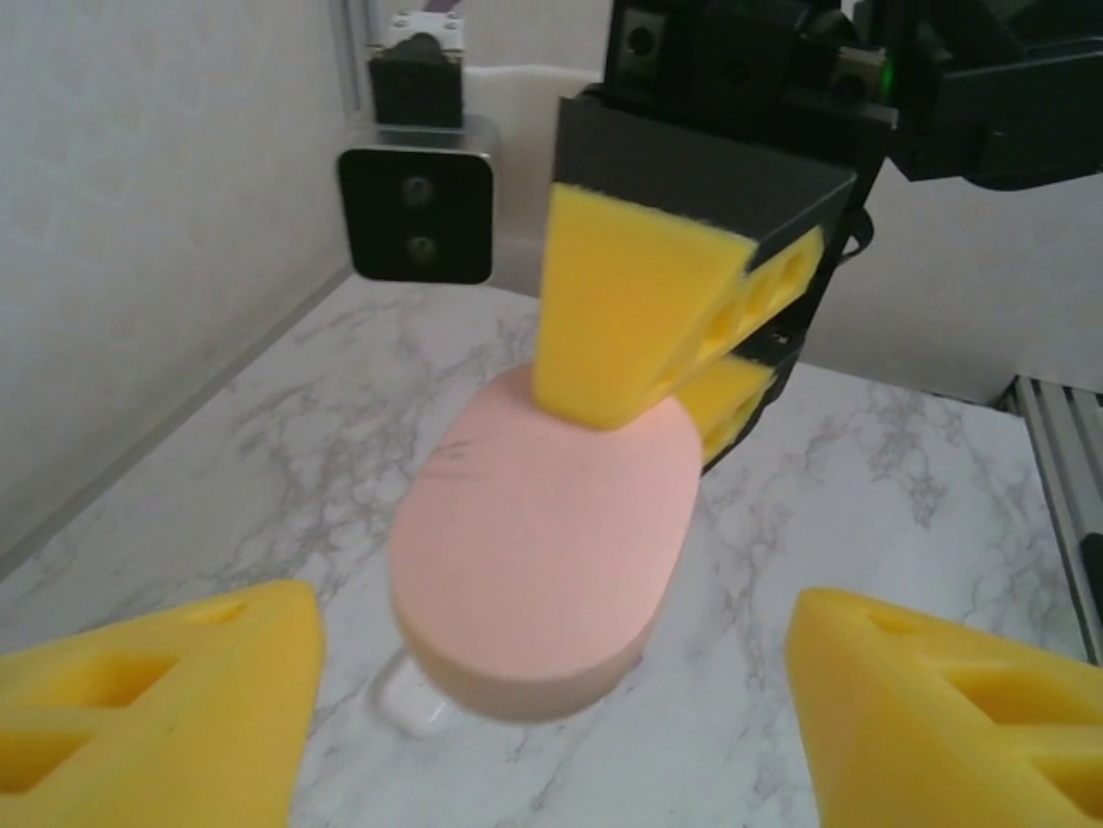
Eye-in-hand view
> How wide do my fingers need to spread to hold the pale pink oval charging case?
3.8 centimeters.
